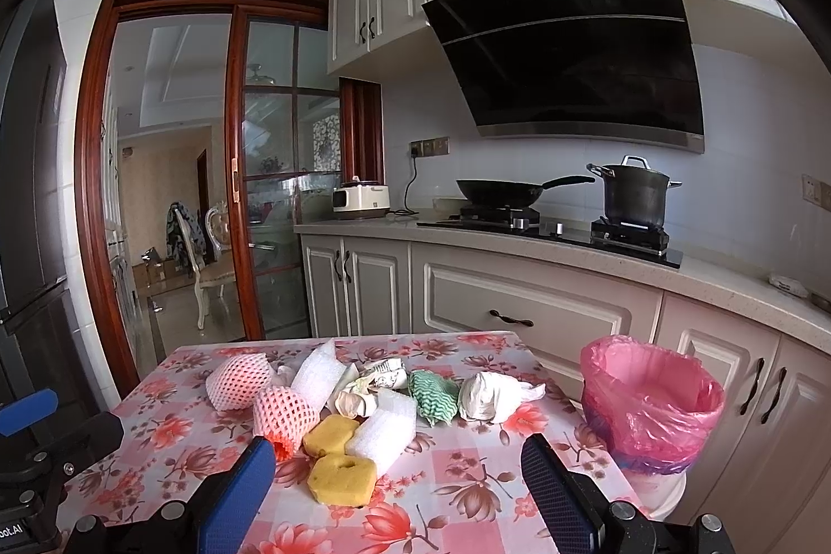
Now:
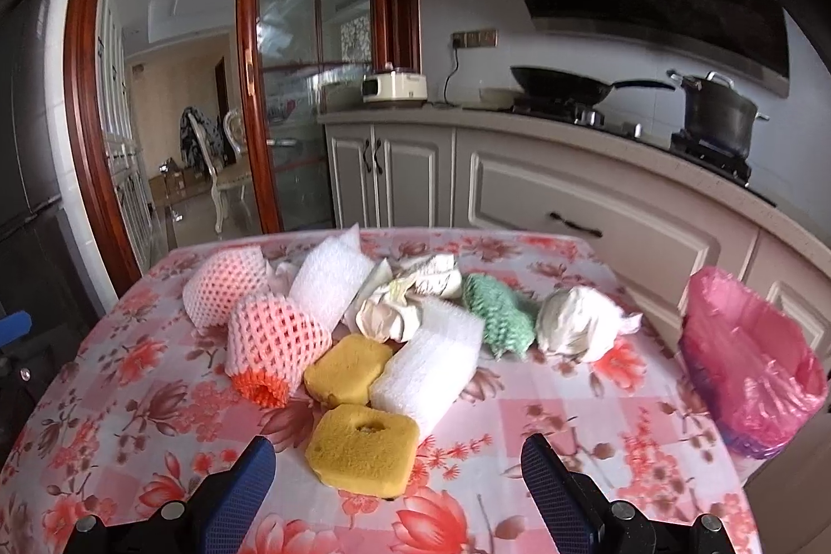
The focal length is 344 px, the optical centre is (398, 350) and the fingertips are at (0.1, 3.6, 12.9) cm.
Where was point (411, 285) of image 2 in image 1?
[371, 380]
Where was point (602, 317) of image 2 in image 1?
[503, 391]
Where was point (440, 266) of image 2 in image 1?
[392, 366]
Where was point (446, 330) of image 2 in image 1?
[392, 408]
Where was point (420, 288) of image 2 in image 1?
[377, 383]
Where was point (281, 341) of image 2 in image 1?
[290, 416]
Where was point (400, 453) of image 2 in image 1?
[364, 478]
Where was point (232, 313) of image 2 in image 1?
[254, 398]
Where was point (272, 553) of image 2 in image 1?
[286, 544]
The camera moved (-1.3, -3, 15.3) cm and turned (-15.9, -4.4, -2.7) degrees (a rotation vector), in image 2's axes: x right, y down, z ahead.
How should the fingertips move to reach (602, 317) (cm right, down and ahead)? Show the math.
Match in image 1: (503, 391)
Lens distortion: too large to triangulate
Depth by eye ≈ 26.6 cm
Right of the camera ≈ 18.0 cm
Down from the camera ≈ -2.9 cm
From the fingertips = (right, down, depth) - fingertips = (18.0, -2.9, 26.6) - (0.1, 3.6, 12.9) = (17.9, -6.5, 13.7) cm
Is that point where the fingertips would close? no
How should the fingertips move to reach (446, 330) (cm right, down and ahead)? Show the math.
Match in image 1: (392, 408)
Lens distortion: small
Corrected for the turn = (392, 408) rotated by (15.9, 4.4, 2.7) degrees = (418, 312)
Disparity in x = 418 - 446 = -28 px
Pixels from centre = 418 - 398 = 20 px
Depth = (focal length · move right - pixels from centre · move ahead) / disparity = (344 · (-1.3) - 20 · 15.3) / (-28) = (-447.2 - 306) / (-28) = -753.2 / (-28) = 26.9 cm
Right of the camera = (x - centre x) · depth / focal length = (446 - 398) · 26.9 / 344 = 3.8 cm
Down from the camera = (y - centre y) · depth / focal length = (330 - 350) · 26.9 / 344 = -1.6 cm
From the fingertips = (right, down, depth) - fingertips = (3.8, -1.6, 26.9) - (0.1, 3.6, 12.9) = (3.7, -5.2, 14.0) cm
Is that point where the fingertips would close? no
